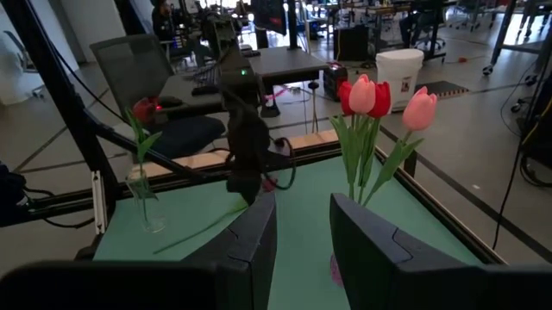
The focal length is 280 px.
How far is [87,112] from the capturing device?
62.7 centimetres

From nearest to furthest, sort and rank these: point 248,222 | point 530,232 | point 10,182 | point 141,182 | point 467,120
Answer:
point 248,222 < point 141,182 < point 10,182 < point 530,232 < point 467,120

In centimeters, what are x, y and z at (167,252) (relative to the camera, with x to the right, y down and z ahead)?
(-22.8, 19.8, 57.6)

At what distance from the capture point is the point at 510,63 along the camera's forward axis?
149.56 inches

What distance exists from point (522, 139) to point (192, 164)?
2.433 m

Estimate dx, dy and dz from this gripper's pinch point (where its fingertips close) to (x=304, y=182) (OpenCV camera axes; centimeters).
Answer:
(5.8, 4.7, 61.9)

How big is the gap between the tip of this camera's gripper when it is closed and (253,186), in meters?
0.401

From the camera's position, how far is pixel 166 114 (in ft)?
3.786

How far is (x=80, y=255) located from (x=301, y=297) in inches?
18.59

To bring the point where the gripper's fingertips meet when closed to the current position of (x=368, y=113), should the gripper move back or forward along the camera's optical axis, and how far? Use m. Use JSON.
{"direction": "forward", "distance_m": 0.255}

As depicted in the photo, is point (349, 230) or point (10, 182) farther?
point (10, 182)

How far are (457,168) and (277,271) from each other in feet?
6.745

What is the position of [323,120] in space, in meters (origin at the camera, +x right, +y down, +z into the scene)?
(0.465, -0.373, 2.934)

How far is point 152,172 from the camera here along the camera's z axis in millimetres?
816

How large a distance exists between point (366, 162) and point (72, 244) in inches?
28.02

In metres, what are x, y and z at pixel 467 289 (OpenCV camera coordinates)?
(0.027, 0.019, 0.039)

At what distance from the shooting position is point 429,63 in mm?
4168

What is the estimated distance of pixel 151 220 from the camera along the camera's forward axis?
656 mm

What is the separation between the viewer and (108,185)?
70.2 centimetres

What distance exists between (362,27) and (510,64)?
2.058m

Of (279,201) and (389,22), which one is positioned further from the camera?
(389,22)

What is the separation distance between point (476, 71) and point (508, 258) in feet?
10.384

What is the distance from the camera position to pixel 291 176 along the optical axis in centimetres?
75.0

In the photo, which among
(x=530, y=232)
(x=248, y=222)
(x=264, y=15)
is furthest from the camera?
(x=530, y=232)

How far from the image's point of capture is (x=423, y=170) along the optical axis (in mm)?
2085

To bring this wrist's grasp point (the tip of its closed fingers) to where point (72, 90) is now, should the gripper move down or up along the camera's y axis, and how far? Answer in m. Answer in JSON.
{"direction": "up", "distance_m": 0.159}

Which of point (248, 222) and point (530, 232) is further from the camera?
point (530, 232)
